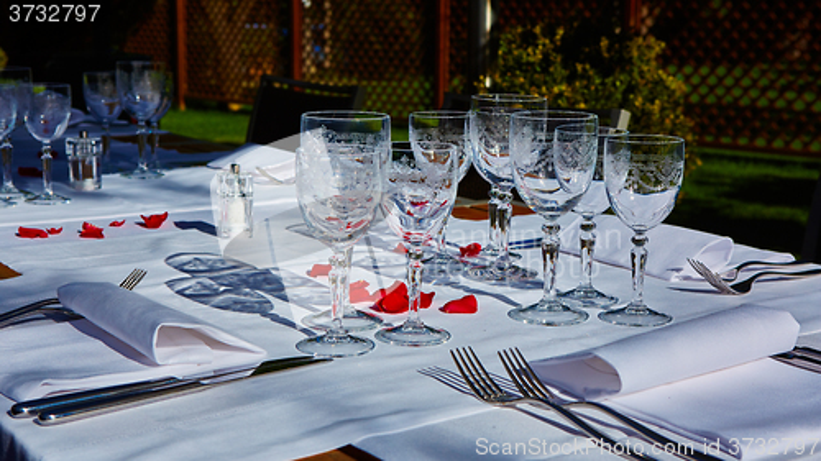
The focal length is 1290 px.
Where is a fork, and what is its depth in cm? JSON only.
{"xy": [550, 396], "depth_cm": 86.1}
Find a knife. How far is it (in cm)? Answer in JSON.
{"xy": [140, 392], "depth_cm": 84.5}
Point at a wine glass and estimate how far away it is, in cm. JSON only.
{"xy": [337, 140], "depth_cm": 105.8}
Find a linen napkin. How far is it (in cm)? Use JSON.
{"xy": [674, 351], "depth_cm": 86.9}
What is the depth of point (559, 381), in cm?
87.5
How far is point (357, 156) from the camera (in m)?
0.93
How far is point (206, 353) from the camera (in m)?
0.90
